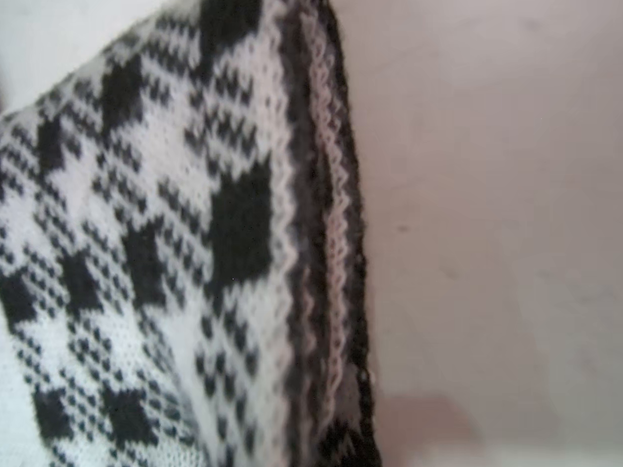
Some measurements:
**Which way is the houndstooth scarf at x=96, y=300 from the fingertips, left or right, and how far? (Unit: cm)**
Left 5.1 cm

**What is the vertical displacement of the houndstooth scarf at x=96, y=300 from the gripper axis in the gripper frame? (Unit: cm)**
Up 3.1 cm

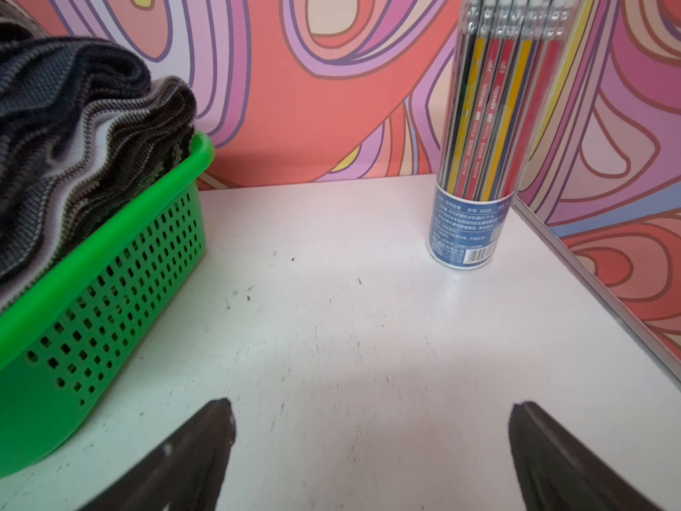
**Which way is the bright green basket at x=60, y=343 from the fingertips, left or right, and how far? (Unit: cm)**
Left 16.0 cm

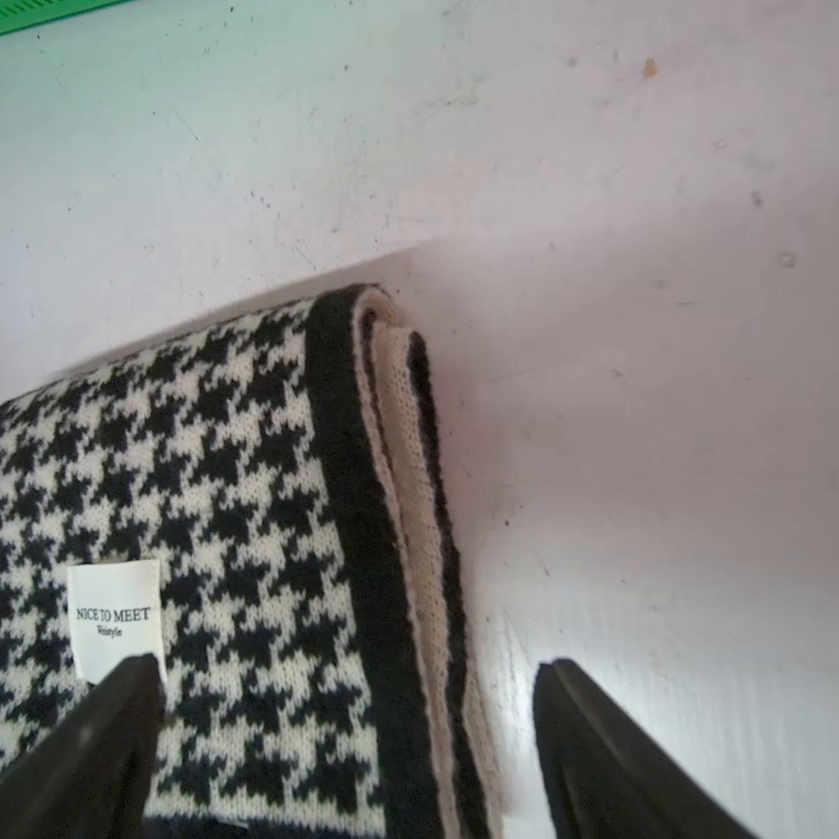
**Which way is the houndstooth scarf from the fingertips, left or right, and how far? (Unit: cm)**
Left 4.3 cm

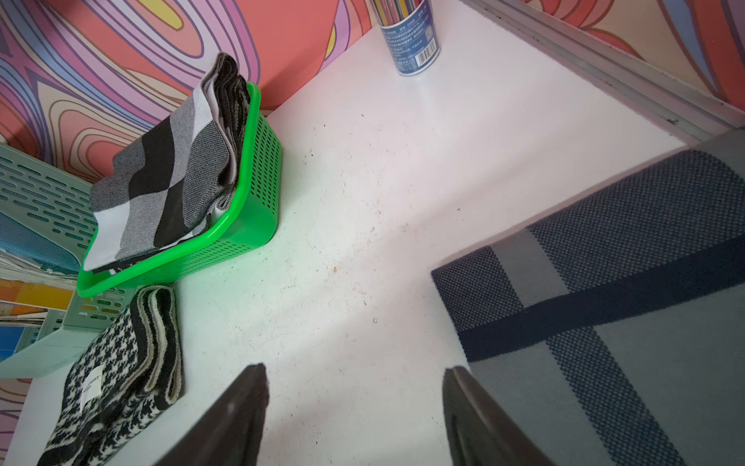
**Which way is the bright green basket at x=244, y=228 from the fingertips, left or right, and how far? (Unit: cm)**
Left 15.0 cm

